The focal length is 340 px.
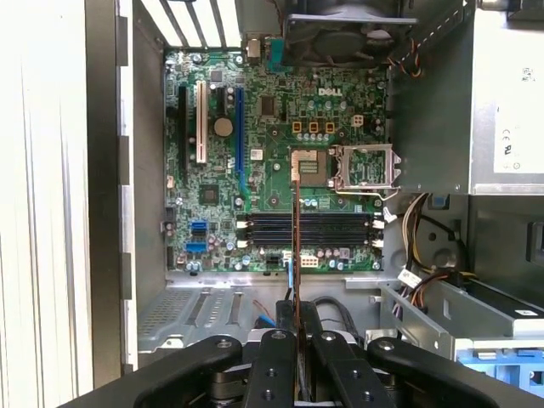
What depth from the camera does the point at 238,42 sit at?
349 millimetres

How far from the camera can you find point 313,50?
0.284 meters

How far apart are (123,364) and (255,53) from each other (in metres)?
0.300

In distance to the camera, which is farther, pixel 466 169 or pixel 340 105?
pixel 340 105

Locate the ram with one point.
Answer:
(297, 246)

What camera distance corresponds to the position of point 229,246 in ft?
1.219

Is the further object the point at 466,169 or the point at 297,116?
the point at 297,116

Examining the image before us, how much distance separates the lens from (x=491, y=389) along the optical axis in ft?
0.269

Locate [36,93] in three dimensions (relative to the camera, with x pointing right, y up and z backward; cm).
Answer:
(-26.4, 12.7, -37.1)

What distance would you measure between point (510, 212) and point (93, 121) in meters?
0.364

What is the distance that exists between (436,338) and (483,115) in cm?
17.4

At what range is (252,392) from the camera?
0.080m

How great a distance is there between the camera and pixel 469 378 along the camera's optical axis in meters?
0.088

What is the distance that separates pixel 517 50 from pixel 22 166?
0.481 meters

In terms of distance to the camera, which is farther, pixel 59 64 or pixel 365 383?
pixel 59 64

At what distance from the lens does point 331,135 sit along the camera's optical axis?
374 millimetres

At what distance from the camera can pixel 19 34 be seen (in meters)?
0.366

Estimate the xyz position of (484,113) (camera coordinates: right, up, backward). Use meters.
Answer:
(0.151, 0.067, -0.237)
